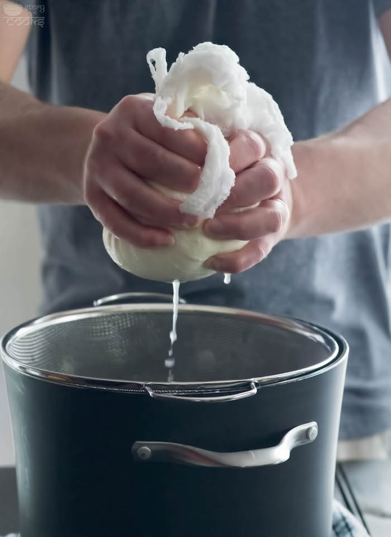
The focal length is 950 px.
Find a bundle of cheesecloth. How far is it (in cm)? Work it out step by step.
Position in the image: (214, 121)
Edge pixels: (170, 281), (229, 49)
Apparent span = √((229 - 170)² + (281 - 49)²) = 239 px
True span ≈ 16.0 cm
Depth = focal length × true span / apparent span = 950 × 16.0 / 239 = 63.6 cm
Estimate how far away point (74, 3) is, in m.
0.871
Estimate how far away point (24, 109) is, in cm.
79.1
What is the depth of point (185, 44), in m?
0.874
